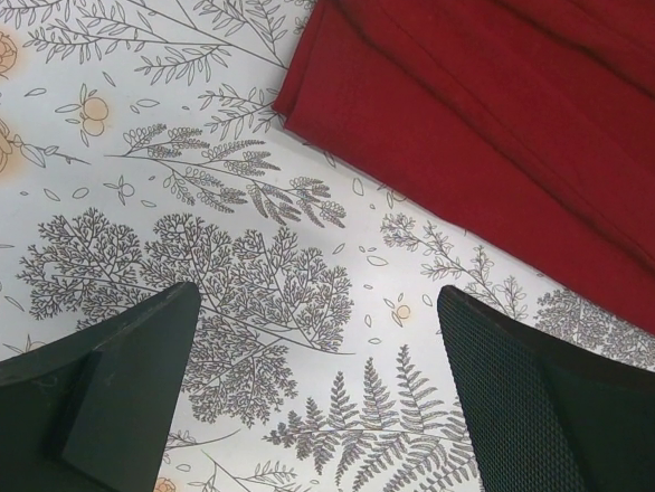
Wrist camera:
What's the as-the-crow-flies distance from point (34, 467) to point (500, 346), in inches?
Approximately 3.6 inches.
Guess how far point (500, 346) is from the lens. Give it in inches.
Approximately 3.9 inches.
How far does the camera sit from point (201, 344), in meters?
0.216 meters.
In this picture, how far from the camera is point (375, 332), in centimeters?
Around 23.1 centimeters.
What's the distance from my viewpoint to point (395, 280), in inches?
Roughly 8.9 inches.
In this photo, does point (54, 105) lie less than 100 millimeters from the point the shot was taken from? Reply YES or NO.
NO.
